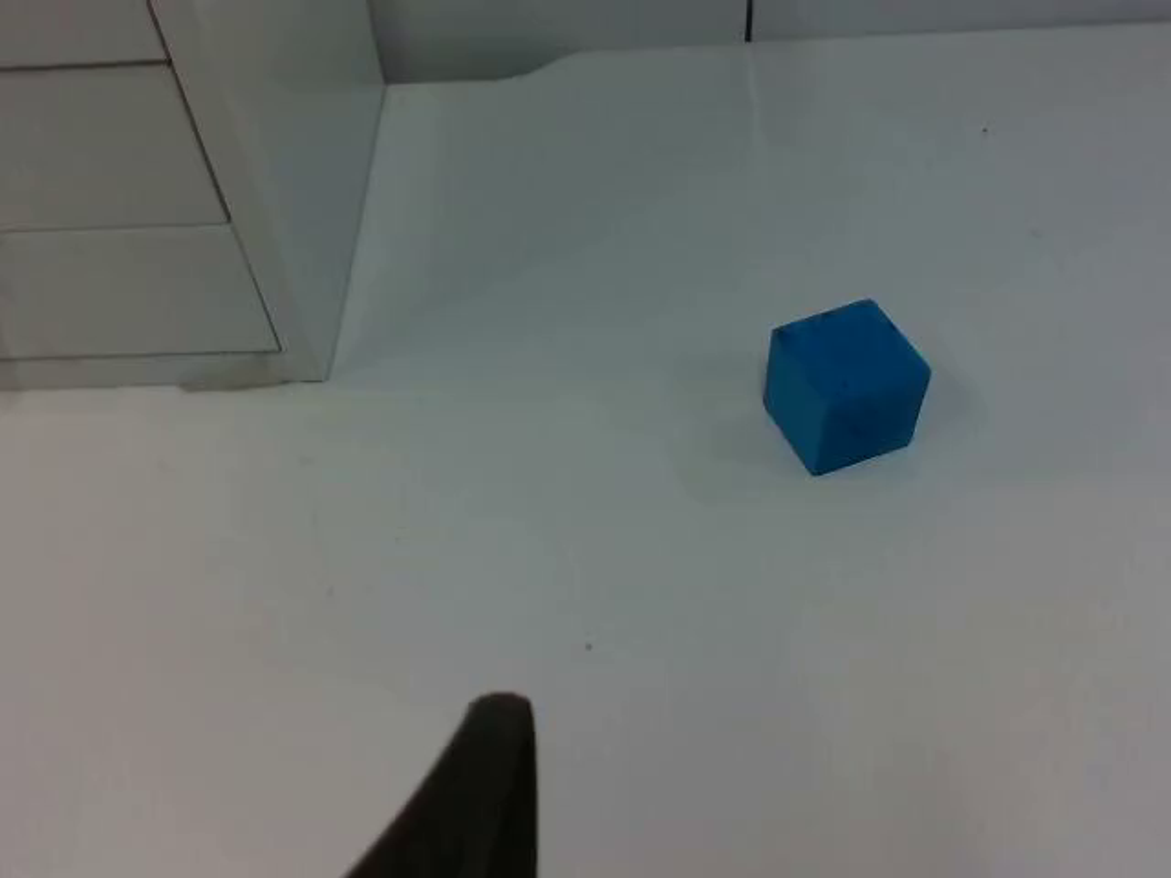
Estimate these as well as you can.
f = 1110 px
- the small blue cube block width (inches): 2.9
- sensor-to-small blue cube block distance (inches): 18.3
